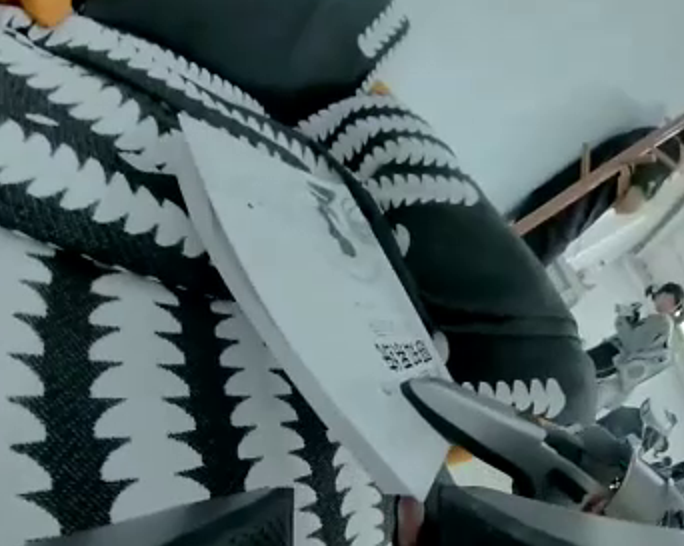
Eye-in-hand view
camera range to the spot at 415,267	33.7 cm.
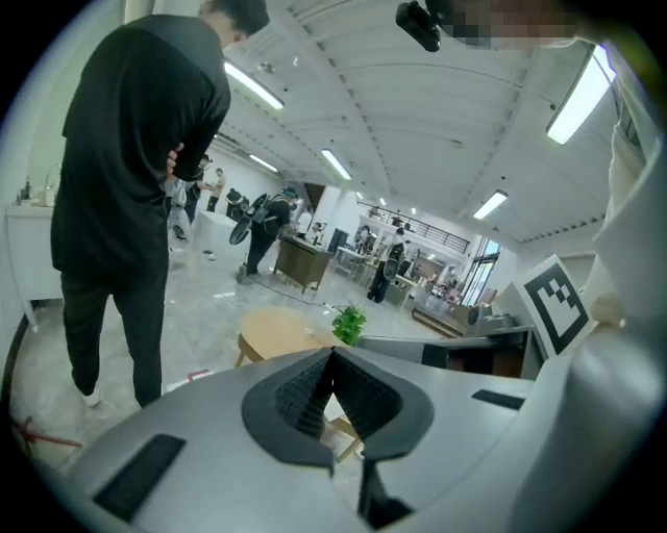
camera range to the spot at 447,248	439.7 cm.
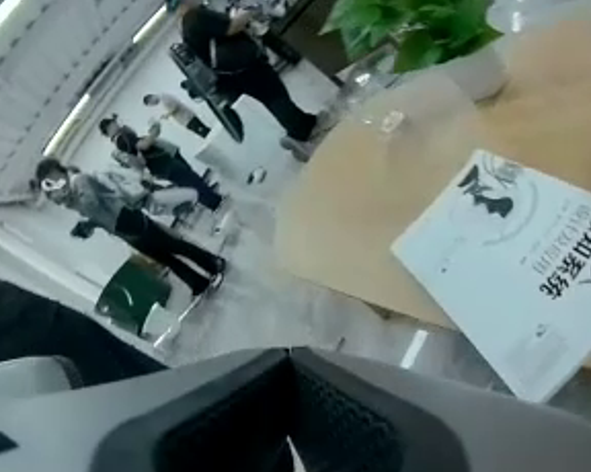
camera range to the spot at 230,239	272.3 cm.
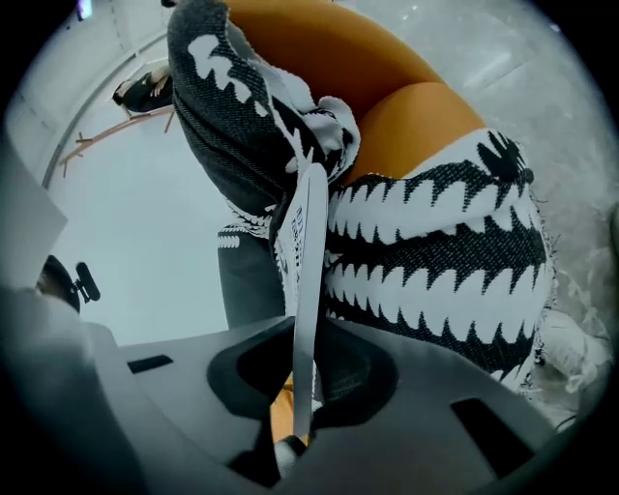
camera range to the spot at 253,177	15.1 cm.
